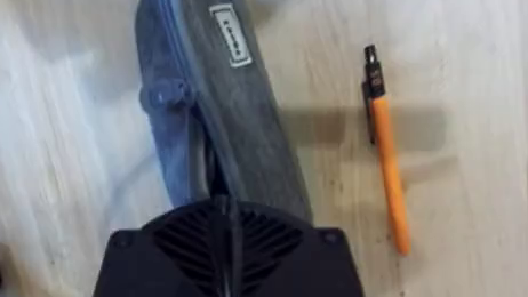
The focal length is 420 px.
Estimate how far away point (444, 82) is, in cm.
28.3
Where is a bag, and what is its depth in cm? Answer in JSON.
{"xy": [222, 112], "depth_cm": 21.1}
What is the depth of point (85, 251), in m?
0.337
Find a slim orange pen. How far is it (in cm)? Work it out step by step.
Pixel: (388, 158)
Opposite edges: (366, 45), (401, 254)
Apparent size = √((401 - 366)² + (254 - 45)²) = 212 px
True size ≈ 14.9 cm
Distance from the camera = focal length · true size / apparent size = 420 · 14.9 / 212 = 29.5 cm
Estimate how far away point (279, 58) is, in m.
0.293
